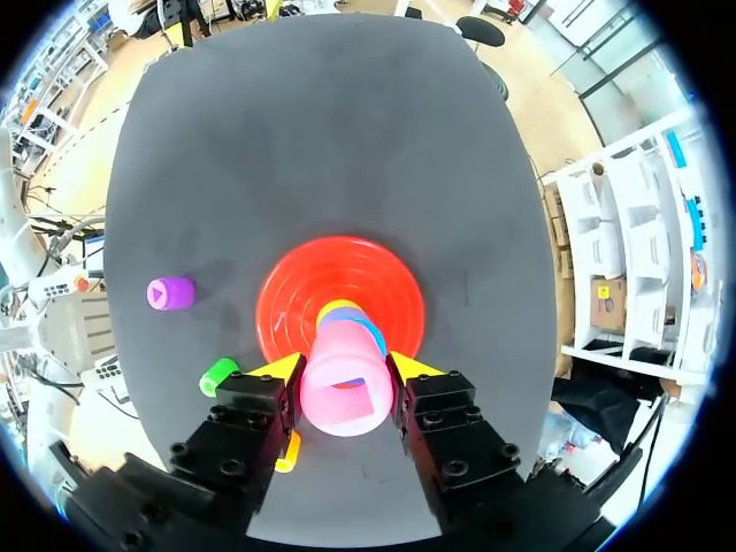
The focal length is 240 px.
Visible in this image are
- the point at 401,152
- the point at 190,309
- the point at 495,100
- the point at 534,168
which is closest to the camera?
the point at 190,309

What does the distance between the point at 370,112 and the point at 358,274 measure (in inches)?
8.15

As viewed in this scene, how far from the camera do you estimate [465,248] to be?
0.265m

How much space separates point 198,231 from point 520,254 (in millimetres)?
405

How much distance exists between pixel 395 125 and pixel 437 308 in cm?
22.7

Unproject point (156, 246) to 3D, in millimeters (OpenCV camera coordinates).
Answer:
(-247, -28, 230)

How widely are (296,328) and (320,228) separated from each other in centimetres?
10.5

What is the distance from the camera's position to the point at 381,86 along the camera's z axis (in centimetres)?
26.6

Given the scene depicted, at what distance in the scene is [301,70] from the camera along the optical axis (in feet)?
0.844

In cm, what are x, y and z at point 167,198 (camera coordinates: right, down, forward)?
(-23.8, -9.0, 23.4)

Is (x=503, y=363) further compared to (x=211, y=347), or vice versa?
(x=503, y=363)

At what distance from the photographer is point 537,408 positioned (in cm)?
26.7

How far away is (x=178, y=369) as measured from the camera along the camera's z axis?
0.225 m

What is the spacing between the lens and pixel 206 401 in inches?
8.92

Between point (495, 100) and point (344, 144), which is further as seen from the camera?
point (495, 100)

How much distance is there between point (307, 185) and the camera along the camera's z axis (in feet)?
0.824

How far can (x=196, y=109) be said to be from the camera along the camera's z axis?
241 millimetres

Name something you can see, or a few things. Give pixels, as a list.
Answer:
- pink cylinder [344, 392]
